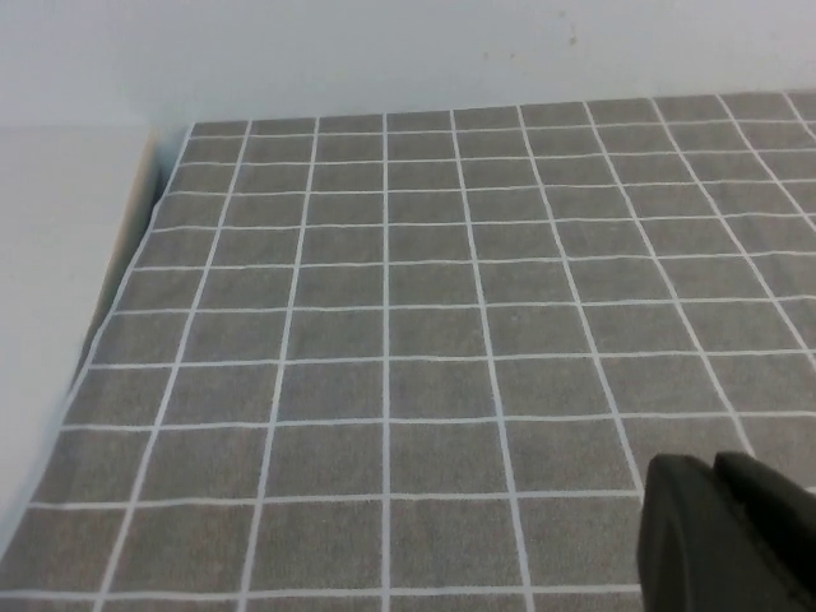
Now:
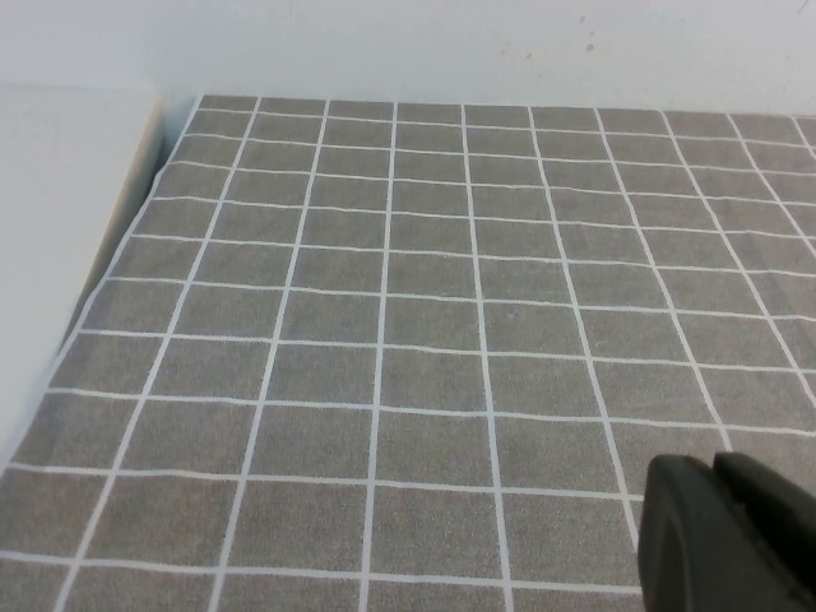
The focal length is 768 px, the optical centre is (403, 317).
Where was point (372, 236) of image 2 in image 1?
[371, 250]
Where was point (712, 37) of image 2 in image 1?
[696, 22]
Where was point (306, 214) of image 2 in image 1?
[304, 234]
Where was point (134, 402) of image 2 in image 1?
[147, 433]
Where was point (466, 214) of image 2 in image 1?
[462, 220]
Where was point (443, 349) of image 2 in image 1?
[449, 358]
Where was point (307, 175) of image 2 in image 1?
[303, 194]
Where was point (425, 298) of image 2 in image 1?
[428, 308]
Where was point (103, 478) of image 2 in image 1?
[122, 511]
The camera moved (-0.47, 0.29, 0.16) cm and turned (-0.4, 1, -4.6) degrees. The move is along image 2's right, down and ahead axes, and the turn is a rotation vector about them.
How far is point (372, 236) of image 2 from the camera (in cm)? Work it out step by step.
Match in image 1: (371, 250)
Lens distortion: small
With the camera's turn undone = (371, 250) rotated by (0.4, -1, 4.6) degrees = (363, 242)
Disparity in x = 363 − 372 = -9 px, too small to triangulate
Depth ≈ 42.6 cm
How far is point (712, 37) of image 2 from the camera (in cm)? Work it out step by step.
Match in image 1: (696, 22)
Lens distortion: small
With the camera's turn undone = (696, 22) rotated by (0.4, -1, 4.6) degrees = (704, 42)
Disparity in x = 704 − 712 = -8 px, too small to triangulate
Depth ≈ 54.5 cm
